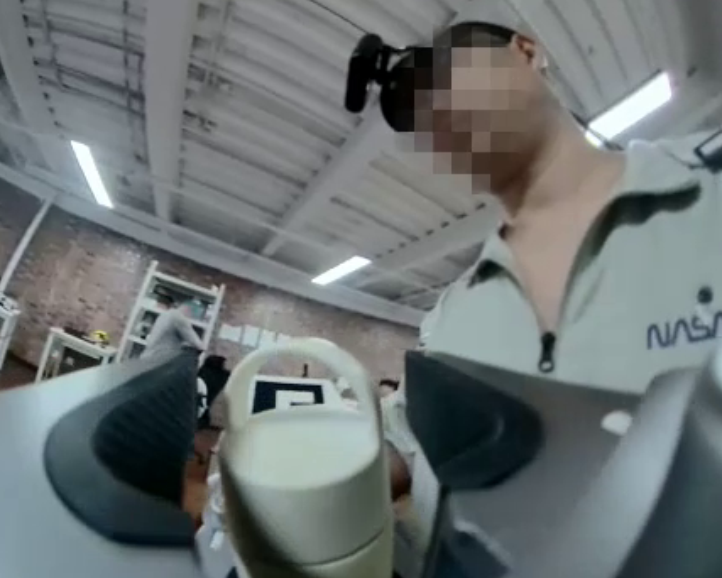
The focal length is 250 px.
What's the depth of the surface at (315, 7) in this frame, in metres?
The camera is 0.874 metres from the surface at (315, 7).
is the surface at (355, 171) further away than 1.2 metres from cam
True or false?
true
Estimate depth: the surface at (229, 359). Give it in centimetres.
Around 335.8 centimetres.
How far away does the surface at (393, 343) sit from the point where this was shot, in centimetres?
Maybe 548.3 centimetres.
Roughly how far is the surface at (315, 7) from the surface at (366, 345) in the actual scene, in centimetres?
Best guess: 491.7 centimetres.
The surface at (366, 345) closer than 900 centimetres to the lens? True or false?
true
